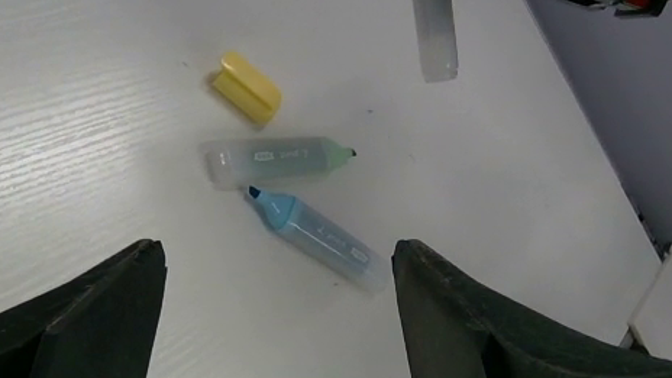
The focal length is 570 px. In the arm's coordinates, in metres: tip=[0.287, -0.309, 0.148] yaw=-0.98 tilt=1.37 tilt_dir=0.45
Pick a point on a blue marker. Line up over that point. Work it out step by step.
Blue marker: pixel (290, 219)
Spot straight below the gripper: (113, 331)
Error right in the picture ≈ 0.085 m
Error up in the picture ≈ 0.068 m
Picture right, in the arm's axes = (cos(yaw), sin(yaw)) = (cos(-0.98), sin(-0.98)) = (0.557, -0.830)
Picture up, in the arm's axes = (-sin(yaw), cos(yaw)) = (0.830, 0.557)
Move = error right × picture right + error up × picture up = 0.085 × (0.557, -0.830) + 0.068 × (0.830, 0.557) = (0.104, -0.033) m
New position = tip + move = (0.287, -0.309) + (0.104, -0.033) = (0.391, -0.342) m
Length of the move = √(0.104² + (-0.033)²) = 0.109 m
Lined up before moving (within 0.02 m)? 0.109 ≥ 0.02, so no
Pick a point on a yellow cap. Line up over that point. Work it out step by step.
Yellow cap: pixel (239, 81)
Spot straight below the gripper: (113, 331)
Error right in the picture ≈ 0.045 m
Error up in the picture ≈ 0.139 m
Picture right, in the arm's axes = (cos(yaw), sin(yaw)) = (cos(-0.98), sin(-0.98)) = (0.557, -0.830)
Picture up, in the arm's axes = (-sin(yaw), cos(yaw)) = (0.830, 0.557)
Move = error right × picture right + error up × picture up = 0.045 × (0.557, -0.830) + 0.139 × (0.830, 0.557) = (0.140, 0.040) m
New position = tip + move = (0.287, -0.309) + (0.140, 0.040) = (0.427, -0.269) m
Length of the move = √(0.140² + 0.040²) = 0.146 m
Lined up before moving (within 0.02 m)? 0.146 ≥ 0.02, so no
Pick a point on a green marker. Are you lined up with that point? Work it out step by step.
Green marker: pixel (255, 161)
Spot straight below the gripper: (113, 331)
Error right in the picture ≈ 0.061 m
Error up in the picture ≈ 0.096 m
Picture right, in the arm's axes = (cos(yaw), sin(yaw)) = (cos(-0.98), sin(-0.98)) = (0.557, -0.830)
Picture up, in the arm's axes = (-sin(yaw), cos(yaw)) = (0.830, 0.557)
Move = error right × picture right + error up × picture up = 0.061 × (0.557, -0.830) + 0.096 × (0.830, 0.557) = (0.114, 0.003) m
New position = tip + move = (0.287, -0.309) + (0.114, 0.003) = (0.401, -0.306) m
Length of the move = √(0.114² + 0.003²) = 0.114 m
Lined up (within 0.02 m)? 0.114 ≥ 0.02, so no
